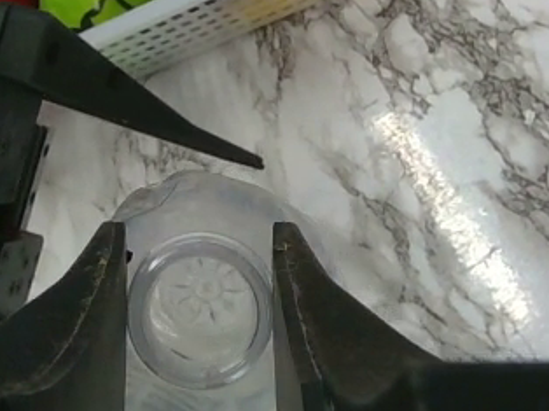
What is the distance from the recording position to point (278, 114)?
1.400 ft

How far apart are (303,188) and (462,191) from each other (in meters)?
0.090

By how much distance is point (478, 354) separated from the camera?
355 mm

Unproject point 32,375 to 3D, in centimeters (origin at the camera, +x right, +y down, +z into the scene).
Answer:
(-2.6, 1.8, 7.3)

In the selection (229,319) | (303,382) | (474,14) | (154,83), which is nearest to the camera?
(303,382)

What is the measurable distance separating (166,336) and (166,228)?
0.081ft

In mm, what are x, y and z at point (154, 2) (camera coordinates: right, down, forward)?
(-63, -106, 348)

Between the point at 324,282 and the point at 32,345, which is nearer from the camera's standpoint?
the point at 32,345

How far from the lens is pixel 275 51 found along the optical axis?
1.443 feet

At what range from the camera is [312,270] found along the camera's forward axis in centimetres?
11.3

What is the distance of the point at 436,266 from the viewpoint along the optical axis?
0.373 metres

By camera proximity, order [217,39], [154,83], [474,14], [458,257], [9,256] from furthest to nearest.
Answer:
[154,83]
[217,39]
[474,14]
[458,257]
[9,256]

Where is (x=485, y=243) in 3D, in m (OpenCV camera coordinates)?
(0.109, 0.019, 0.367)

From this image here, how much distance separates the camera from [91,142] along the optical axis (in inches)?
18.55

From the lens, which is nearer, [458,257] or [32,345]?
[32,345]

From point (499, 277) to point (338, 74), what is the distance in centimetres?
15.1

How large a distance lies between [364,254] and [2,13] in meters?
0.252

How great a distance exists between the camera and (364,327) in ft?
0.297

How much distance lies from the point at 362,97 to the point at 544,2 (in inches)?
4.51

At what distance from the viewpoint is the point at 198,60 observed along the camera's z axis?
18.04 inches

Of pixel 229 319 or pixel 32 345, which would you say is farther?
pixel 229 319

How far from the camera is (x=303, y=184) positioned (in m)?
0.410

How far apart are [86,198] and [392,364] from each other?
0.409 m
